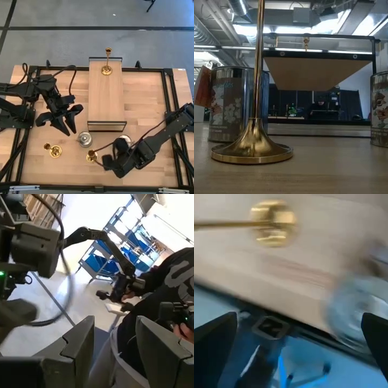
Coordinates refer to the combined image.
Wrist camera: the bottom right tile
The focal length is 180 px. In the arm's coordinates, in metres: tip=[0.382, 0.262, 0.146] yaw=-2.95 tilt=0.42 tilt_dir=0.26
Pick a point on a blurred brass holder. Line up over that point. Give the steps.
Blurred brass holder: at (269, 221)
Going straight down, the gripper lands at: (338, 265)
Gap right in the image ~ -0.099 m
Gap up in the image ~ 0.056 m
Image right, in the arm's axes = (cos(yaw), sin(yaw)) = (cos(-2.95), sin(-2.95)) = (-0.982, -0.190)
Image up, in the arm's axes = (-sin(yaw), cos(yaw)) = (0.190, -0.982)
Move = gap right * image right + gap up * image up = -0.099 * (-0.982, -0.190) + 0.056 * (0.190, -0.982) = (0.108, -0.036) m
Target = tip + move = (0.382, 0.262) + (0.108, -0.036) = (0.490, 0.226) m
Distance to move = sqrt(0.108**2 + (-0.036)**2) = 0.114 m
Lined up before moving (within 0.02 m)? 0.114 >= 0.02, so no
